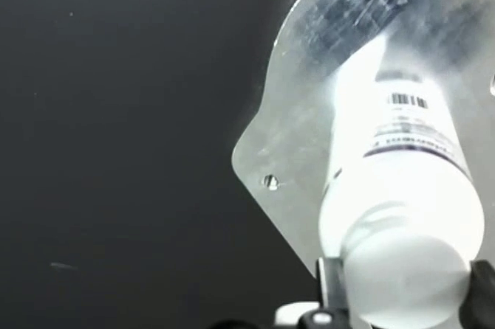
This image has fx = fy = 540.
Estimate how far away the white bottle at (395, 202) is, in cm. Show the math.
Actual span ≈ 5.0 cm
Opposite edges: (325, 193), (483, 214)
Span in the image = √((483 - 325)² + (214 - 193)²) = 159 px
Depth = focal length × actual span / span in the image = 540 × 5.0 / 159 = 17.0 cm
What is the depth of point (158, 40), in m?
0.249
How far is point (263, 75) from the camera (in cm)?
25.3
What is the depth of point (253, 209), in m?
0.295
